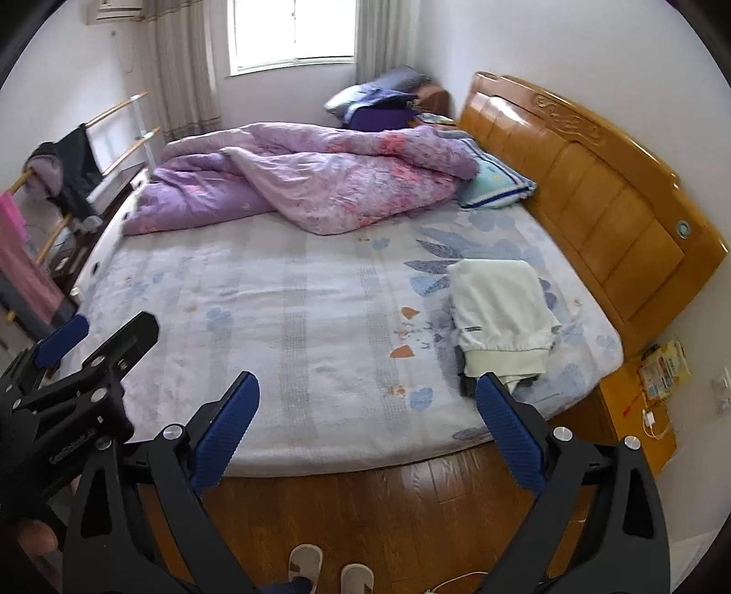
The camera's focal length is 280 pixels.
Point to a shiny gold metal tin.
Not in this picture.

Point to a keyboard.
No keyboard visible.

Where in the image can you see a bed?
(x=296, y=320)

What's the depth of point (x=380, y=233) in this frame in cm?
97.6

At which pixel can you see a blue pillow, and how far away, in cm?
(x=495, y=183), 108.9 centimetres

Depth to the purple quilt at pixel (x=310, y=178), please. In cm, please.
97.0

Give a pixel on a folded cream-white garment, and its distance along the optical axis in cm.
(x=500, y=311), 63.9 centimetres

